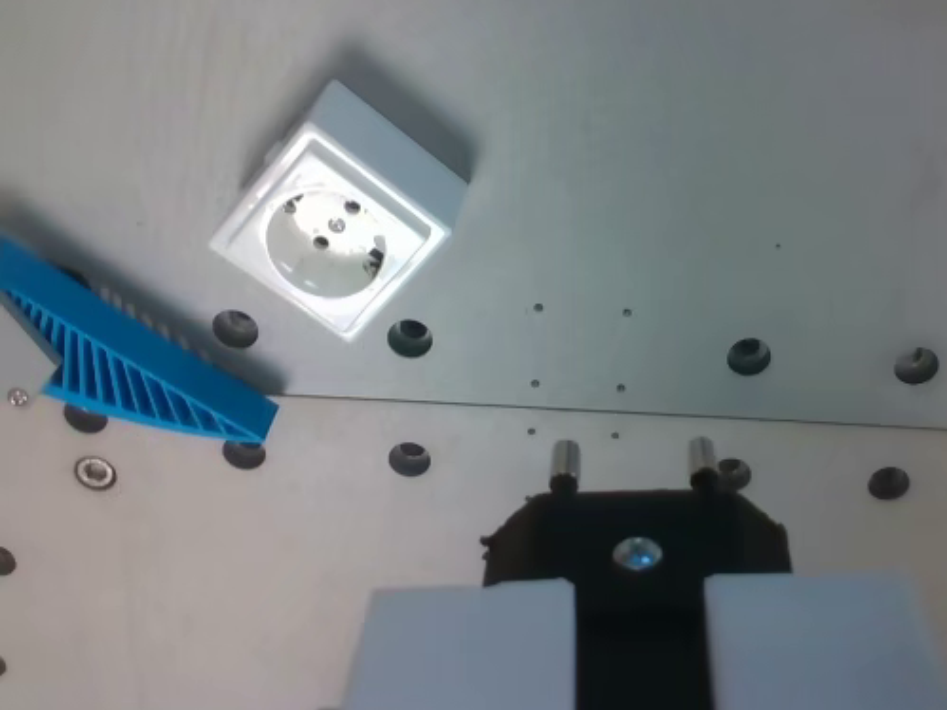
Prompt: I need the width of the white socket. Report lengths in m. No need to be exact.
Response: 0.06

Prompt: Can you tell how far the white socket is from the camera, in m? No need to be exact.
Response: 0.41

